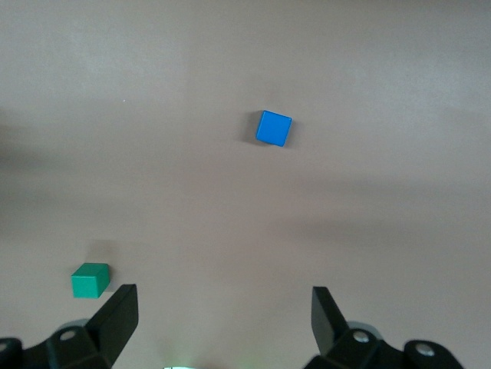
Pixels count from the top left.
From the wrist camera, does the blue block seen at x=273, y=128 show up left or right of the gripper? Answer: right
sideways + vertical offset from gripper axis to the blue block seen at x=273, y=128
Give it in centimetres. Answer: 5.8 to the right / 11.5 up
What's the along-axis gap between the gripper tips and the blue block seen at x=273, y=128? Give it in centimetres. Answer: 34.7
